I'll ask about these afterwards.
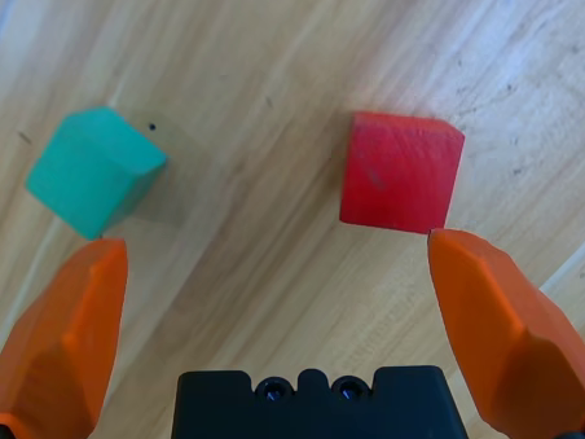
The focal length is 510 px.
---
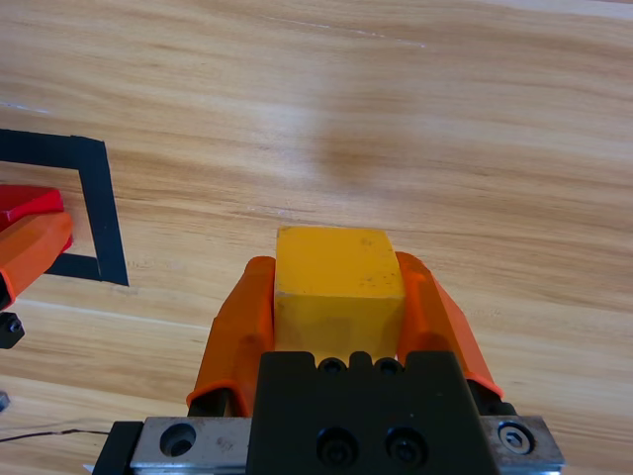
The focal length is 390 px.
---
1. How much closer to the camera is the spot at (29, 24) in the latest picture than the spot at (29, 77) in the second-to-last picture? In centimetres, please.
4.8
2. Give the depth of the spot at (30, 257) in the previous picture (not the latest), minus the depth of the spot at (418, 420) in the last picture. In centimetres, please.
20.2
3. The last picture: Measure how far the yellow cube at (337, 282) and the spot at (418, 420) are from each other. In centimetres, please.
6.1
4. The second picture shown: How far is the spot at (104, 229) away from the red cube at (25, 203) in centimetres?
4.5
